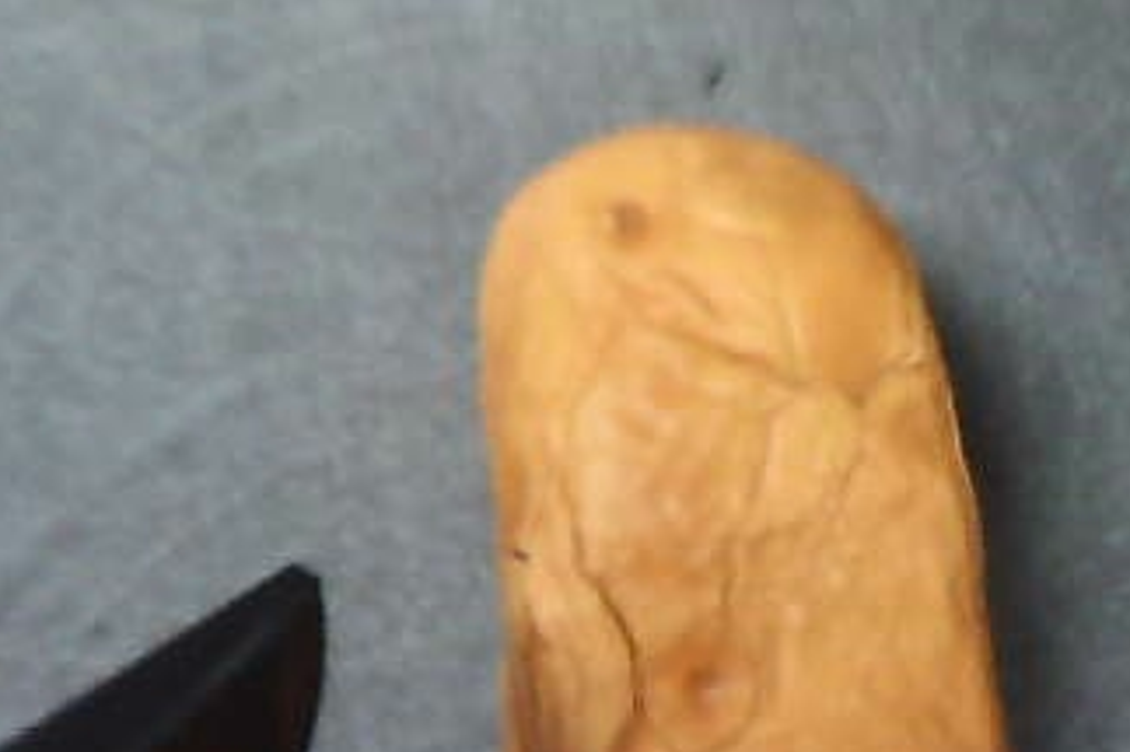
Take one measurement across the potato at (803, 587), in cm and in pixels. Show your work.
Physical size ≈ 4.5 cm
Edges: (501, 609), (980, 575)
Size in the image = √((980 - 501)² + (609 - 575)²) = 480 px
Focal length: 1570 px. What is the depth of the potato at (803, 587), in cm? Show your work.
Distance from the camera = focal length · physical size / size in the image = 1570 · 4.5 / 480 = 14.7 cm
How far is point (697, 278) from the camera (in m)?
0.16
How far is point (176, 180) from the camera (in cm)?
20.2
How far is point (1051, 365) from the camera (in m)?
0.20
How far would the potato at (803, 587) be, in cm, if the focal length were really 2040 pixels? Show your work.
Distance from the camera = focal length · physical size / size in the image = 2040 · 4.5 / 480 = 19.1 cm
